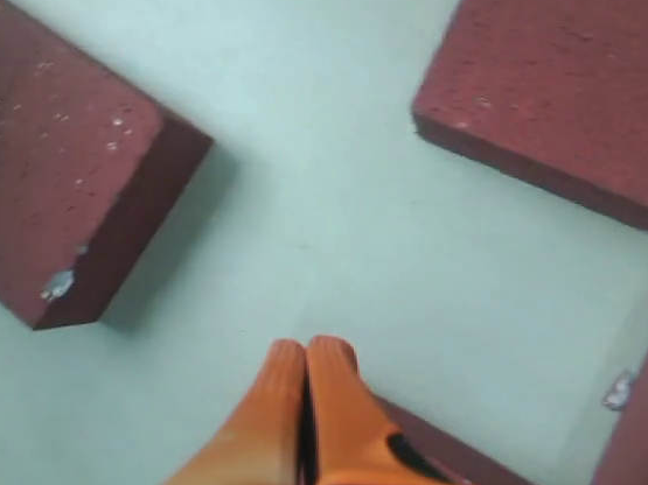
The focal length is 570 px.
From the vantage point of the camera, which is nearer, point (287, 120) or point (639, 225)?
point (639, 225)

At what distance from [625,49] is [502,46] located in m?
0.04

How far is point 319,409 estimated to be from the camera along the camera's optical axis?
8.8 cm

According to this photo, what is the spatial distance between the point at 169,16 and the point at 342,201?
0.465 ft

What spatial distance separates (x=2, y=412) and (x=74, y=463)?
0.168ft

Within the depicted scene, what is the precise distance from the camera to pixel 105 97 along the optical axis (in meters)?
0.26

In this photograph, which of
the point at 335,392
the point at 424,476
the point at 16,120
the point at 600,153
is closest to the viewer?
the point at 424,476

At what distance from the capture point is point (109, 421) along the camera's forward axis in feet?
1.00

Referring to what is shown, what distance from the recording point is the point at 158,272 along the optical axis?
0.996 ft

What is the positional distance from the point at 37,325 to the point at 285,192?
131 mm

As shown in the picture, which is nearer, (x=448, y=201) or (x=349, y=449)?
(x=349, y=449)

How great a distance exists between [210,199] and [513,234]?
151 mm

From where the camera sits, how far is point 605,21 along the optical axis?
0.22 m

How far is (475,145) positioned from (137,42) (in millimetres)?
195

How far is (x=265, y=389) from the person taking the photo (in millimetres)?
93

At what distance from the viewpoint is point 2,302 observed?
0.27 m

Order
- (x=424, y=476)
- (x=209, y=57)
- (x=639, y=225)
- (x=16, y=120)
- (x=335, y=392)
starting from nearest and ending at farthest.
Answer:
(x=424, y=476), (x=335, y=392), (x=639, y=225), (x=16, y=120), (x=209, y=57)

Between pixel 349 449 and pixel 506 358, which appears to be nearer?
pixel 349 449

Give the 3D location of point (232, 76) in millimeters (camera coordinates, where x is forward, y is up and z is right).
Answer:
(301, 88, -48)

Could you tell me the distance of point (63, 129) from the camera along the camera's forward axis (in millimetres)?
264

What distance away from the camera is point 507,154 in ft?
0.76

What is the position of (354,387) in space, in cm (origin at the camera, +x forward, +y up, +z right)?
(9.4, -2.4, 0.5)

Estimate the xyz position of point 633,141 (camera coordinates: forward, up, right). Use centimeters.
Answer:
(21.4, 3.7, 11.3)
